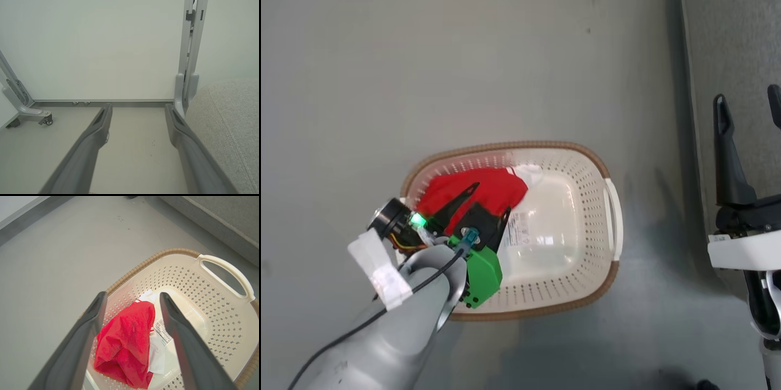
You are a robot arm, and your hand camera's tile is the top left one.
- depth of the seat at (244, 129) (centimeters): 23.2
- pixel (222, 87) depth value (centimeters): 34.3
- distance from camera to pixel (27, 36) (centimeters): 65.4
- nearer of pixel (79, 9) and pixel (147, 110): pixel (79, 9)
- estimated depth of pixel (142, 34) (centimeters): 57.2
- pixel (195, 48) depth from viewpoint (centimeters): 57.0
